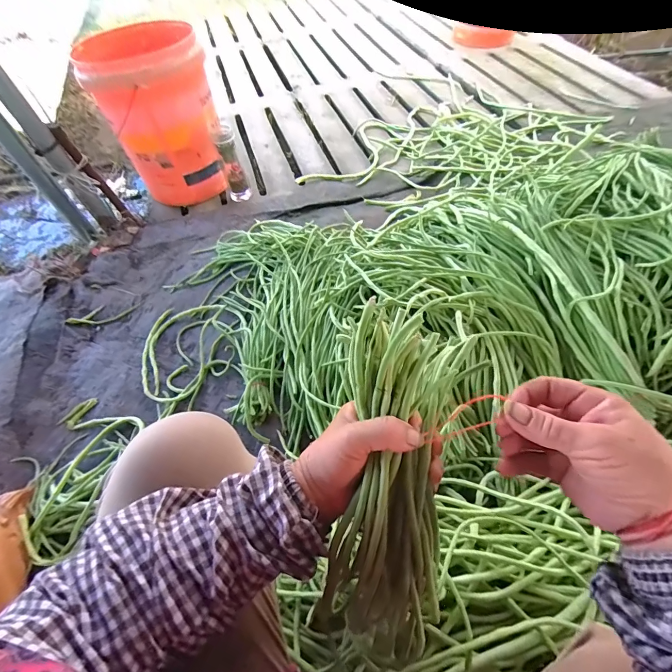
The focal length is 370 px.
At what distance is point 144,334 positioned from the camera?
87.0 cm

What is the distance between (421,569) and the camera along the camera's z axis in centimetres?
27.5

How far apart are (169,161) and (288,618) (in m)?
1.094

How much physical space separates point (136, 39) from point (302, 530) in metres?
1.303

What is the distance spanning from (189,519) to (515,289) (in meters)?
0.600

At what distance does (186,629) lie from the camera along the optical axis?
23.3 centimetres

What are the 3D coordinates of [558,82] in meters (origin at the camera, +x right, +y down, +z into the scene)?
(0.824, -0.937, 1.380)

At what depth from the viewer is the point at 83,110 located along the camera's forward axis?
215.6cm

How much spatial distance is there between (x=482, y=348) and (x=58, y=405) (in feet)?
2.798

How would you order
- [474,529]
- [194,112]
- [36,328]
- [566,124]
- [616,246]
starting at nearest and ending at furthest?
[474,529]
[616,246]
[36,328]
[194,112]
[566,124]

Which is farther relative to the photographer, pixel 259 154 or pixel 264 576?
pixel 259 154

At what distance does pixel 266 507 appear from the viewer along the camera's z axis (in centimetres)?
25.6

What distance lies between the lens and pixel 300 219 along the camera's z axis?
1.032 meters

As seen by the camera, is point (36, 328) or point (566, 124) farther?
point (566, 124)

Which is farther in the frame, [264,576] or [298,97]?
[298,97]

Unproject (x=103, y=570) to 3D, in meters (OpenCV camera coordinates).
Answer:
(-0.152, 0.154, 0.239)

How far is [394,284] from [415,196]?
1.545 ft

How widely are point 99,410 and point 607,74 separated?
1.962m

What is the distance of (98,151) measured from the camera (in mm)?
2233

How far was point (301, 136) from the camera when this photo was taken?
1316 mm

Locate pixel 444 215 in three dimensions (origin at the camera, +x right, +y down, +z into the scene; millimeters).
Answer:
(232, -257, 795)

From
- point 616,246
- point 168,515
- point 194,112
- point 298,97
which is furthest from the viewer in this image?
point 298,97

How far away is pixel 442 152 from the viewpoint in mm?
1138
